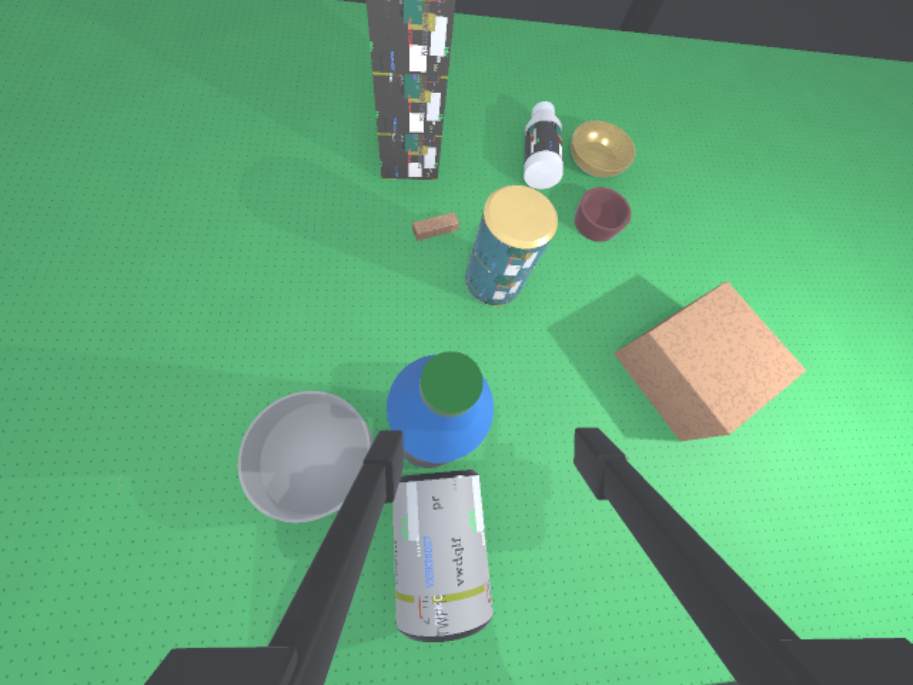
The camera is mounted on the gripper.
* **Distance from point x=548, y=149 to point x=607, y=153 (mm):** 119
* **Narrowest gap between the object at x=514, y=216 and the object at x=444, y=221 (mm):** 45
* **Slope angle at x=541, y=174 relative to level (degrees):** 90
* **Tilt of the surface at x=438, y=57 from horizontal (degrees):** 90
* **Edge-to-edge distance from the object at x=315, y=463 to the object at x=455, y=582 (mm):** 23
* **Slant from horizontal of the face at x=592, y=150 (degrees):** 0
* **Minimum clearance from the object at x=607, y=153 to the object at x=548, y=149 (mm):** 14
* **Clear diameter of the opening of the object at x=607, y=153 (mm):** 81
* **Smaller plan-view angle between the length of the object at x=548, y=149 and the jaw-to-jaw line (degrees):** 85
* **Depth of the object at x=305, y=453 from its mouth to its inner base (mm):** 43
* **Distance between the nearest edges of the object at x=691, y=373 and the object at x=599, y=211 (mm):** 116
